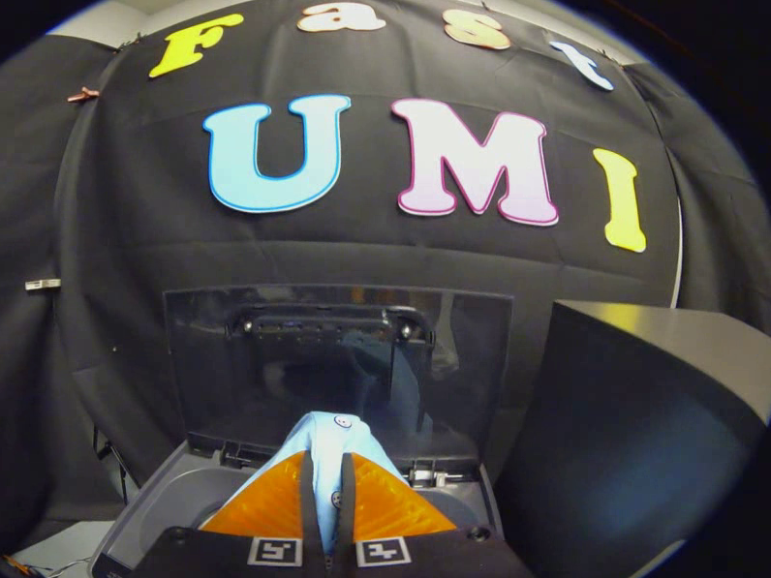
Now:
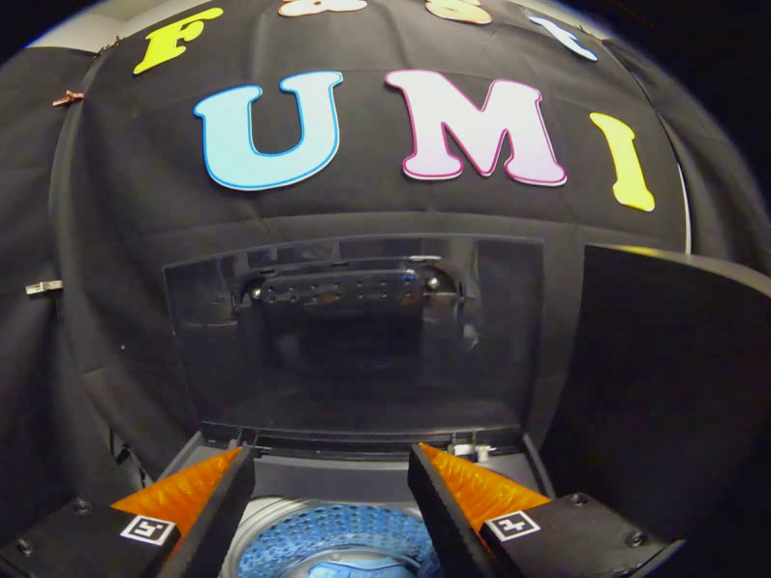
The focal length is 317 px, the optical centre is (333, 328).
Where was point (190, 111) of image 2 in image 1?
[199, 125]
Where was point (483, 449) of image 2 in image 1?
[441, 476]
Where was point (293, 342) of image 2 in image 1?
[278, 369]
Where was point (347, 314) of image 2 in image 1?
[326, 349]
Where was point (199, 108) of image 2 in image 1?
[208, 123]
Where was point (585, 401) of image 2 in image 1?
[538, 439]
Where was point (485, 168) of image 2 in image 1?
[478, 206]
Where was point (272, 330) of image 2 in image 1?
[260, 356]
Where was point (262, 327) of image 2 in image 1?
[251, 354]
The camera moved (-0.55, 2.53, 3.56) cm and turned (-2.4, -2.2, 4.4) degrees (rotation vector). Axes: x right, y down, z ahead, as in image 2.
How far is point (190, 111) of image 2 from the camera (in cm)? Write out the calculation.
In image 1: (199, 125)
Lens distortion: too large to triangulate
Depth ≈ 50.1 cm
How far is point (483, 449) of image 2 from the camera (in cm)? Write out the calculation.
In image 1: (441, 476)
Lens distortion: too large to triangulate
Depth ≈ 29.0 cm
